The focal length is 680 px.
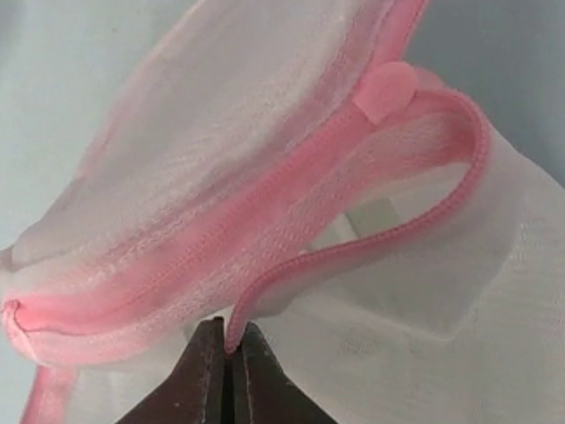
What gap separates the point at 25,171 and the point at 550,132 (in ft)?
0.745

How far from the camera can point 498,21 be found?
0.211m

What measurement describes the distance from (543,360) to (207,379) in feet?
0.503

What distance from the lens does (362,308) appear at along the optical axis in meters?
0.216

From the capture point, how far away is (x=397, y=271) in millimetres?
214

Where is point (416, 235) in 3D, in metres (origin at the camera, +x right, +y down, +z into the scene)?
(0.040, 0.007, 0.210)

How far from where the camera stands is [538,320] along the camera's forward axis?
0.220m

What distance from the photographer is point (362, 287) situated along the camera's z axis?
0.213 metres

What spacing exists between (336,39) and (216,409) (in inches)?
3.78

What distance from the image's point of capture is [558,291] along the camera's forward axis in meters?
0.216

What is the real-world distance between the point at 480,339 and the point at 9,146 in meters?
0.227

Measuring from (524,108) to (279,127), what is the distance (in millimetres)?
92

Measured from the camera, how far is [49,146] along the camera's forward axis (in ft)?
1.000

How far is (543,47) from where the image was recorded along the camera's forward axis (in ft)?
0.677

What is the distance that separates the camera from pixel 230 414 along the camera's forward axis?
0.094m

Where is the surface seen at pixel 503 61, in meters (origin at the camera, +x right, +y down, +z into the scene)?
(0.066, -0.045, 0.212)

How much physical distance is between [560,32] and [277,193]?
106mm

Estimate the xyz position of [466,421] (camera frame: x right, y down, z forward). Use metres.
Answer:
(0.063, 0.072, 0.232)
